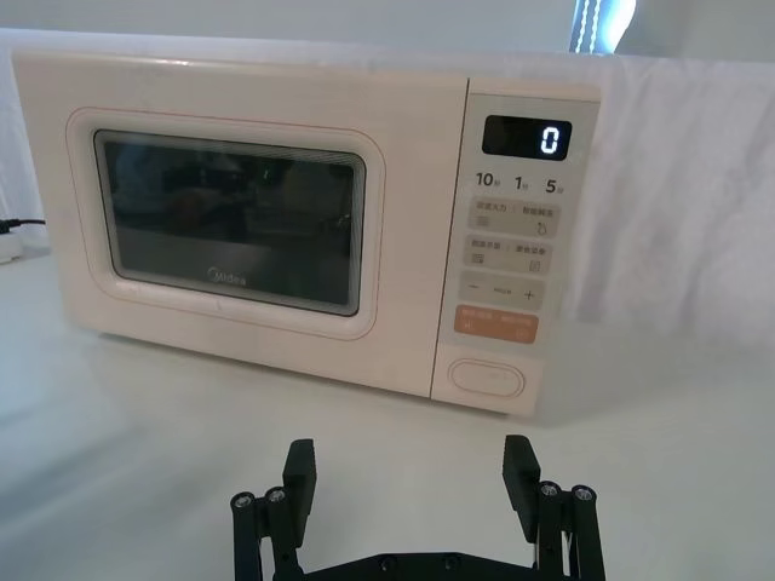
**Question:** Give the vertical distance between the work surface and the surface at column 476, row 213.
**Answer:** 16.8cm

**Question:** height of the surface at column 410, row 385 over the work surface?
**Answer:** 2.2cm

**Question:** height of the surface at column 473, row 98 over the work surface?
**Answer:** 23.9cm

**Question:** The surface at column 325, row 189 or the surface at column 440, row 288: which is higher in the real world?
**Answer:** the surface at column 325, row 189

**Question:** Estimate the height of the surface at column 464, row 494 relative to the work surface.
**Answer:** 0.0cm

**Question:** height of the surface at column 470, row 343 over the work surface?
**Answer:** 7.0cm

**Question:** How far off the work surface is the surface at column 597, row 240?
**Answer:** 8.4cm

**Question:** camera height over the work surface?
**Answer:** 23.9cm

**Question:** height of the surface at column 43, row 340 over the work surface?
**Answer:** 0.0cm

